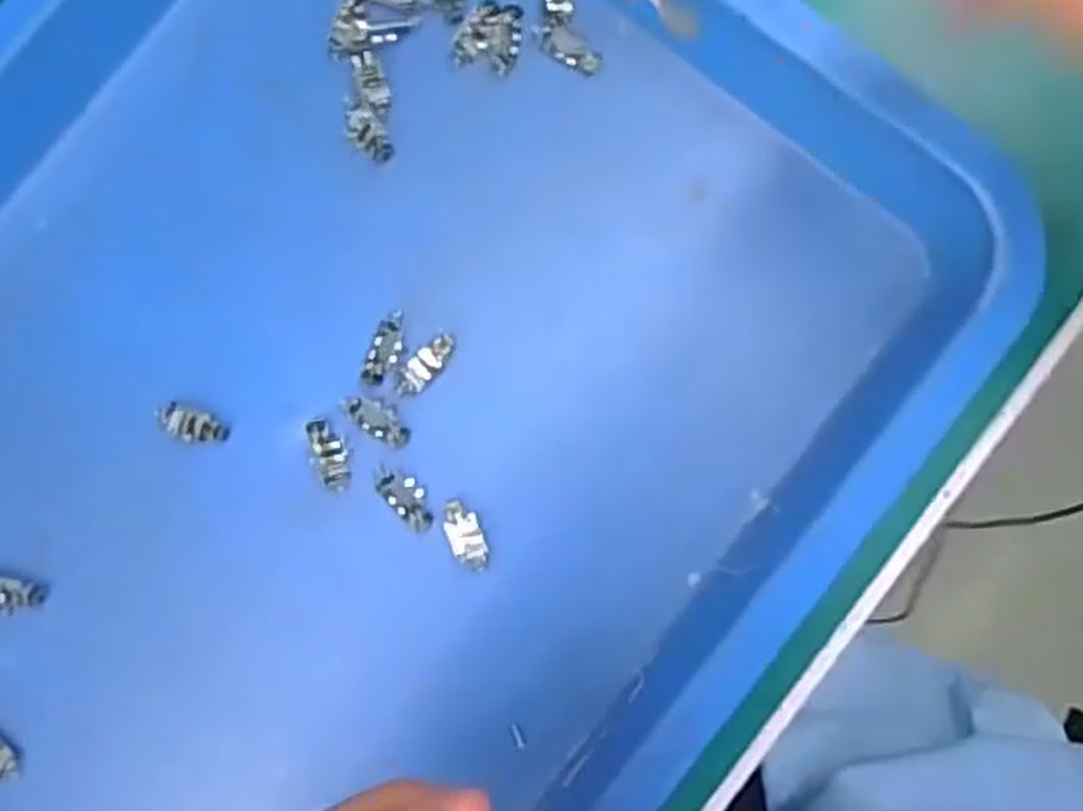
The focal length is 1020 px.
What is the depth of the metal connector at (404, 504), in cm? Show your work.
Opposite edges: (381, 470), (430, 526)
True size ≈ 2.7 cm
Size in the image = √((430 - 381)² + (526 - 470)²) = 74 px
Depth = focal length × true size / size in the image = 1020 × 2.7 / 74 = 37.2 cm
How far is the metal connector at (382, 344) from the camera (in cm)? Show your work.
Opposite edges: (400, 312), (370, 386)
True size ≈ 2.9 cm
Size in the image = √((400 - 370)² + (386 - 312)²) = 80 px
Depth = focal length × true size / size in the image = 1020 × 2.9 / 80 = 37.0 cm
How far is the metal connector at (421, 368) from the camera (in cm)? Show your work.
Opposite edges: (453, 336), (396, 393)
True size ≈ 2.9 cm
Size in the image = √((453 - 396)² + (393 - 336)²) = 81 px
Depth = focal length × true size / size in the image = 1020 × 2.9 / 81 = 36.5 cm
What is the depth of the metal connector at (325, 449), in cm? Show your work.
Opposite edges: (322, 417), (336, 491)
True size ≈ 2.7 cm
Size in the image = √((336 - 322)² + (491 - 417)²) = 75 px
Depth = focal length × true size / size in the image = 1020 × 2.7 / 75 = 36.7 cm
